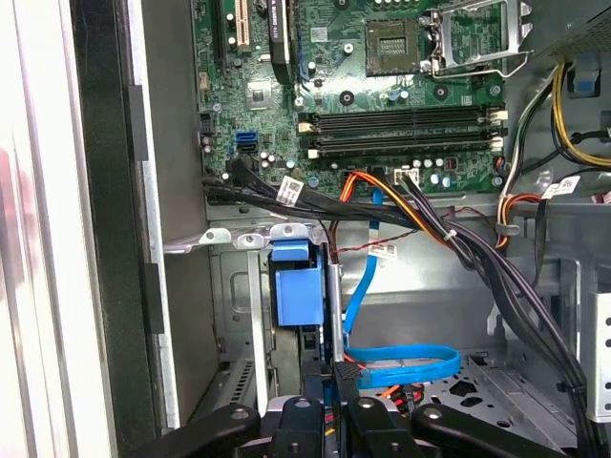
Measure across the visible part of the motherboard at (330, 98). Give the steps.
Physical size ≈ 24.6 cm
Edges: (199, 98), (502, 98)
Apparent size = 502 - 199 = 303 px
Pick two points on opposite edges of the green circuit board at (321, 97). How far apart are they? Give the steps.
Physical size ≈ 24.6 cm
Edges: (199, 97), (502, 97)
Apparent size = 502 - 199 = 303 px
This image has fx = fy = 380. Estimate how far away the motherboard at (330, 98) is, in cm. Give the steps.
Depth = focal length · physical size / apparent size = 380 · 24.6 / 303 = 30.9 cm
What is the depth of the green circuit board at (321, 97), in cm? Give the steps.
Depth = focal length · physical size / apparent size = 380 · 24.6 / 303 = 30.9 cm
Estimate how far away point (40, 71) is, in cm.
33.0
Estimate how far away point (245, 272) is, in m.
0.331
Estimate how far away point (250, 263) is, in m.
0.179
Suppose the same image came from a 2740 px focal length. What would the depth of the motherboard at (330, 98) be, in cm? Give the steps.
Depth = focal length · physical size / apparent size = 2740 · 24.6 / 303 = 222.5 cm
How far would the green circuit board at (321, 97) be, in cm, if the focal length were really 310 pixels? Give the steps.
Depth = focal length · physical size / apparent size = 310 · 24.6 / 303 = 25.2 cm
